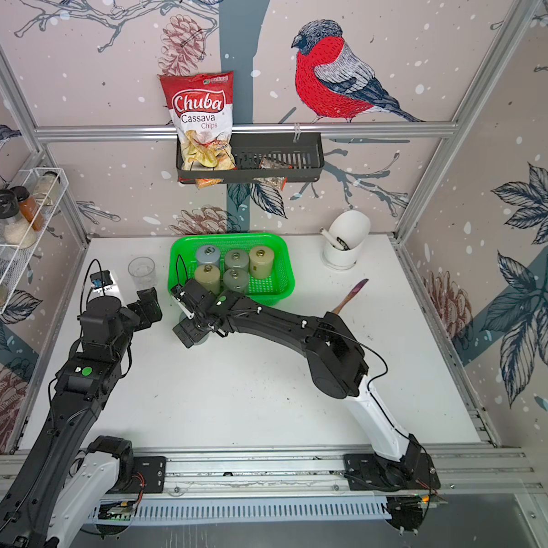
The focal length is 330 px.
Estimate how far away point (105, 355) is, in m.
0.56
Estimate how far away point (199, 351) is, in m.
0.94
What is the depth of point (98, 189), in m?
1.12
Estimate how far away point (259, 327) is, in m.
0.62
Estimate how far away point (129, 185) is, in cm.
112.2
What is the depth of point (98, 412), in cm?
52.0
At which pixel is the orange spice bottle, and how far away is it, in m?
(28, 206), 0.763 m
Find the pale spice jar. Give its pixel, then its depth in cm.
(44, 184), 87.5 cm
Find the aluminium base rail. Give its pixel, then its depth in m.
(253, 473), 0.757 m
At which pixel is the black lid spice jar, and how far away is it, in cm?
(3, 204), 68.9 cm
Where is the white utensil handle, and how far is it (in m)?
(334, 242), 1.061 m
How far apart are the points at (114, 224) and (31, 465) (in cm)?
91.0
